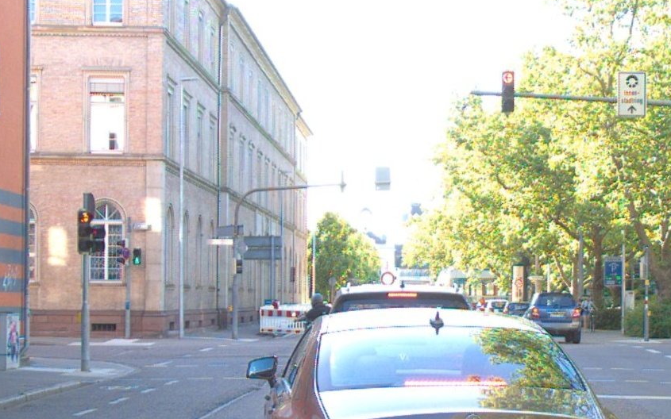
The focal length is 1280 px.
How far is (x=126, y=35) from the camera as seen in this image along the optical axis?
45.4 m

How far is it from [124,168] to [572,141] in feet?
70.0

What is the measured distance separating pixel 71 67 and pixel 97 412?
2900 cm

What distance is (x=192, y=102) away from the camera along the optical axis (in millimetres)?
50919

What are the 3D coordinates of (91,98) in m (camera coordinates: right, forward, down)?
(-8.36, 45.46, -3.62)

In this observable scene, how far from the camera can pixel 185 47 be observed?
4957 centimetres

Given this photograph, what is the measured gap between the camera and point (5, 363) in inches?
1032

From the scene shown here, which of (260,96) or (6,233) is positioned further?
(260,96)

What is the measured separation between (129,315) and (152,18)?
9777 mm

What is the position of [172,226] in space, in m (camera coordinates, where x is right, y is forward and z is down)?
(-5.89, 47.41, 0.61)

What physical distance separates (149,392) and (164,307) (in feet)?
77.0

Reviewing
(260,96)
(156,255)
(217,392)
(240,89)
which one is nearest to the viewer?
(217,392)

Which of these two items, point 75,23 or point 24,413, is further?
point 75,23

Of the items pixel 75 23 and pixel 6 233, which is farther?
pixel 75 23

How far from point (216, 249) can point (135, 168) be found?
12.1m

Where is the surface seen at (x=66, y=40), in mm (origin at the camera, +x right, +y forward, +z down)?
(-9187, 45483, -5495)

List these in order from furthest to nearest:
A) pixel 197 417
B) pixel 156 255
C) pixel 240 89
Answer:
pixel 240 89, pixel 156 255, pixel 197 417

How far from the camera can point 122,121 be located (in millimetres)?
45624

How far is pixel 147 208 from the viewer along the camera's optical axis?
45.0 meters

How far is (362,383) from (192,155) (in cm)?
4512

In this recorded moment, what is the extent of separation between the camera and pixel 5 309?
26.5m

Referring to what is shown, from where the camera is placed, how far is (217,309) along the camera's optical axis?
184ft

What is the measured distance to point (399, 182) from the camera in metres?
48.0
